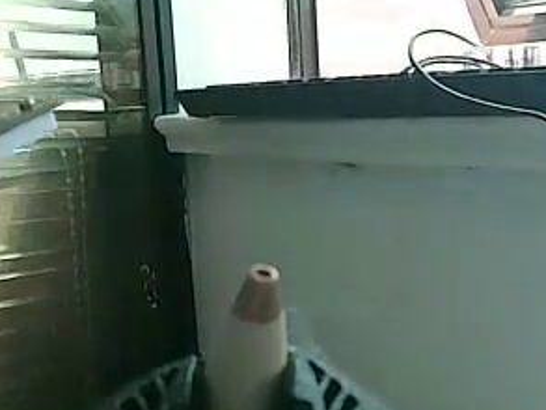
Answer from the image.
In the actual world, the spot at pixel 66,401 is how far from the spot at pixel 418,127?

Straight-line distance, the spot at pixel 66,401 to the spot at pixel 418,127: 416 mm.

In the actual world, the spot at pixel 526,263 is how far from the spot at pixel 356,243?

Straight-line distance, the spot at pixel 526,263 to the spot at pixel 356,243: 141 mm.

In the actual world, the spot at pixel 269,189 is how far from the spot at pixel 545,233?

Straight-line distance, the spot at pixel 269,189 to the spot at pixel 545,233: 250 mm.

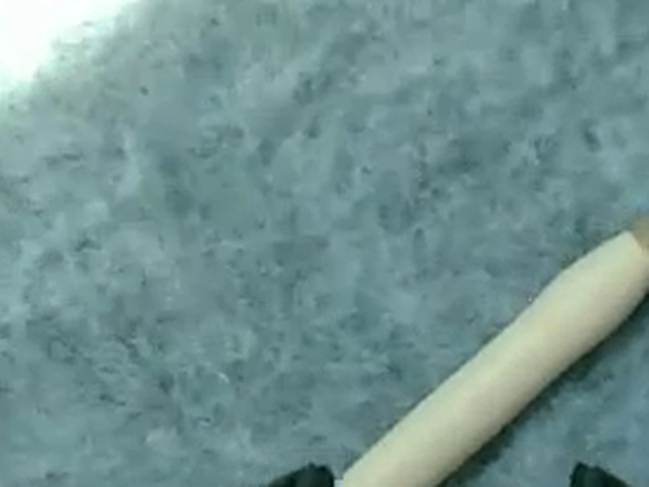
In the actual world, the wooden pencil @ 513,370 is how far from the spot at pixel 34,354?

Straight-line distance, the wooden pencil @ 513,370 to the spot at pixel 34,354: 81 mm.

In the actual world, the spot at pixel 610,29 is how far from the spot at pixel 280,276?

Straight-line distance, the spot at pixel 610,29 to the spot at pixel 280,276: 61 mm.

In the actual world, the spot at pixel 137,264 is how far from the spot at pixel 41,311?

Straight-line distance, the spot at pixel 137,264 to the spot at pixel 41,311: 19 mm.

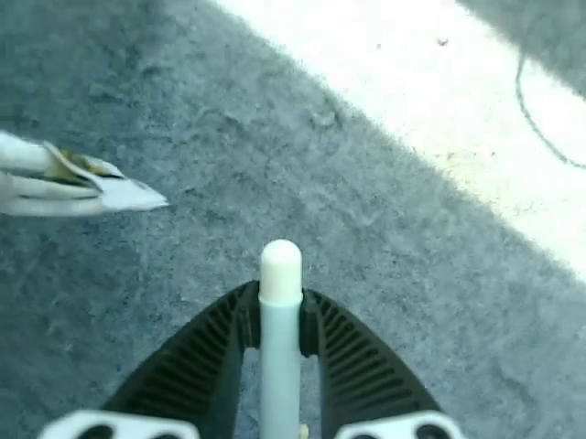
In the actual world, the spot at pixel 542,75 is how far from the spot at pixel 396,262?

Straight-line distance, the spot at pixel 542,75 to the spot at pixel 396,262: 114 mm.

In the actual world, the spot at pixel 493,314 is how far from the spot at pixel 482,220?

Straight-line distance, the spot at pixel 493,314 to the spot at pixel 482,220: 49 mm.

In the actual world, the spot at pixel 73,19 is how far from the spot at pixel 180,82?

Straight-line distance, the spot at pixel 73,19 to the spot at pixel 180,82: 54 mm.

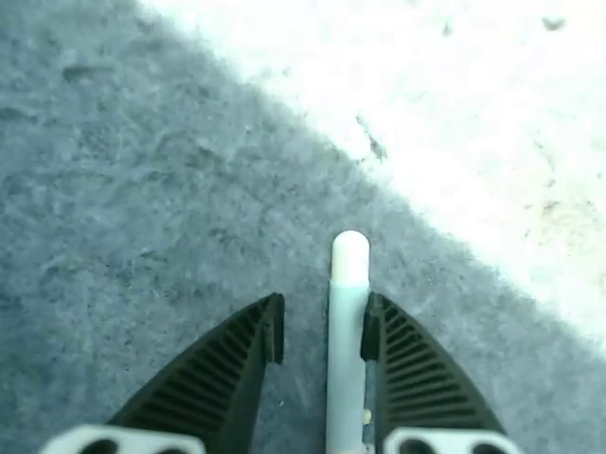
In the actual world, the white pen @ 349,274 is how far from the spot at pixel 389,320?

Straight-line distance, the white pen @ 349,274 to the spot at pixel 389,320: 24 mm.

In the actual world, the spot at pixel 113,218 is how far from the spot at pixel 347,235?

Straight-line distance, the spot at pixel 113,218 to the spot at pixel 347,235: 72 mm.

In the actual world, the spot at pixel 320,263 is how far from the spot at pixel 318,183?

Straight-line distance, the spot at pixel 320,263 to the spot at pixel 318,183: 25 mm.

